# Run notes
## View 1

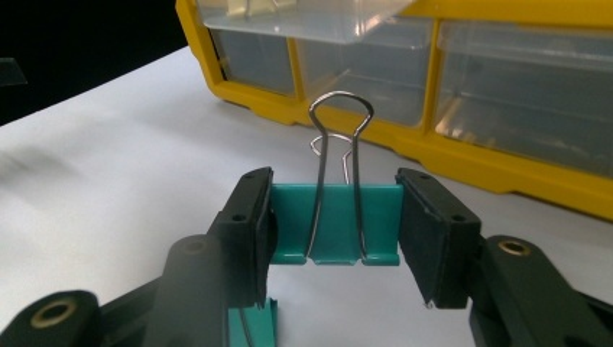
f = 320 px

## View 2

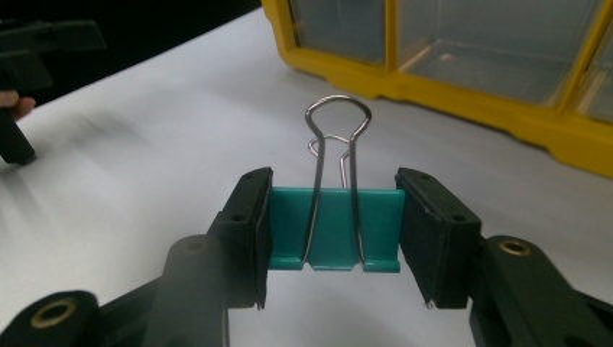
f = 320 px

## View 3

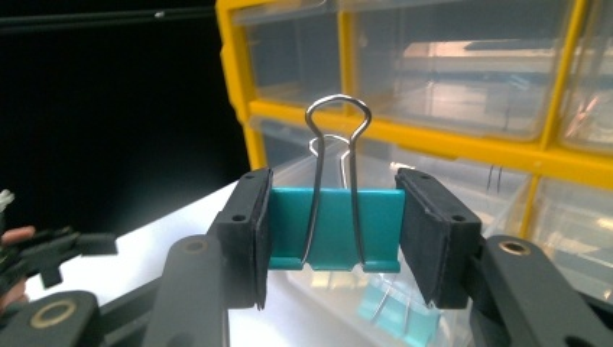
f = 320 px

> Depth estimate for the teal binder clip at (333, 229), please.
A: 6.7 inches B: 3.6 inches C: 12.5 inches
B
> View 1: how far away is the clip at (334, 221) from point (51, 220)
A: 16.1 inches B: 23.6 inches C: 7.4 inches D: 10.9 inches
D
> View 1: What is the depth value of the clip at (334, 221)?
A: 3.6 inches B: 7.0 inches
A
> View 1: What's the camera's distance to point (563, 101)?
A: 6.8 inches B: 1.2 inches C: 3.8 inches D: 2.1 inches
A
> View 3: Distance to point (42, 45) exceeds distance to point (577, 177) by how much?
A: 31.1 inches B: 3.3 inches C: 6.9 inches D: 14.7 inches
A
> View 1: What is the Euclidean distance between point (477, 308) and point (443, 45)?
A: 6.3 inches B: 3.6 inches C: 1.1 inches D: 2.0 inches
A
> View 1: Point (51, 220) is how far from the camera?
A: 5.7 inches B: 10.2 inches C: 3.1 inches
B
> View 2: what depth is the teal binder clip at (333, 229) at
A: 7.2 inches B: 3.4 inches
B
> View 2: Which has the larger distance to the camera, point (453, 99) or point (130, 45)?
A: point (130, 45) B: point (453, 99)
A
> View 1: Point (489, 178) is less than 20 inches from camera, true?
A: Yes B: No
A
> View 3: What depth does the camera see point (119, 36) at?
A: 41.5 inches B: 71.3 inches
A
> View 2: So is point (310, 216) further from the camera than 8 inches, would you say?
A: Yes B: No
B
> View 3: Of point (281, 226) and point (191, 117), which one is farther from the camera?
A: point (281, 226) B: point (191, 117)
B
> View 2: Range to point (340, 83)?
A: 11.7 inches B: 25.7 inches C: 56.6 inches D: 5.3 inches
A
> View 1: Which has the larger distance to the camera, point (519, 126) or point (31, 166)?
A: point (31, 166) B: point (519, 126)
A
